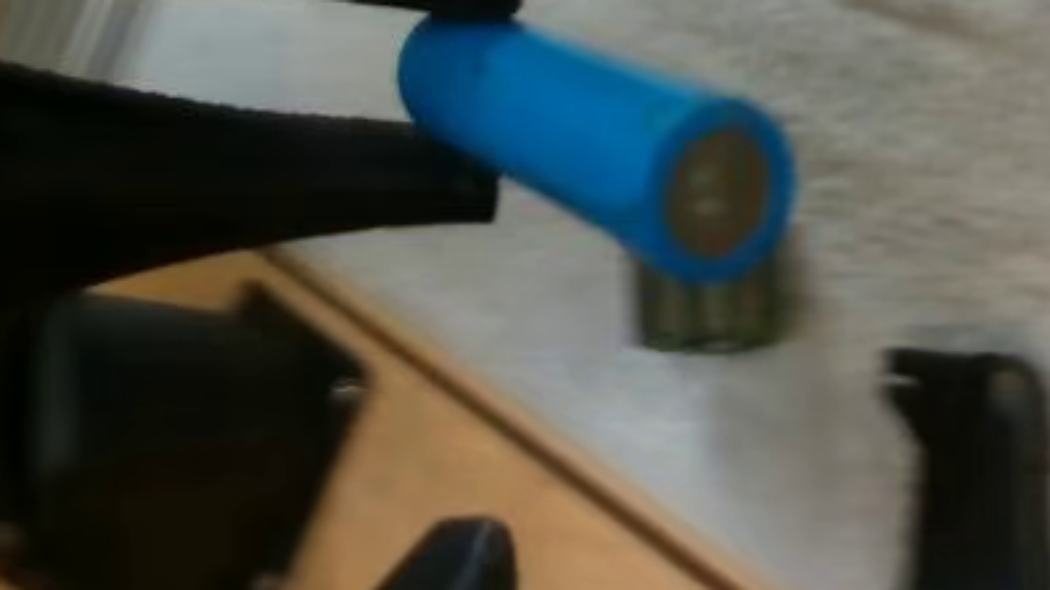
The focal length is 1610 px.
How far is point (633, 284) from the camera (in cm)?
42.2
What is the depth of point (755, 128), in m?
0.157
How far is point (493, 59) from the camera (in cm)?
18.2
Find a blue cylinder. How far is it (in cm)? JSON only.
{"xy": [670, 165], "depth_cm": 15.3}
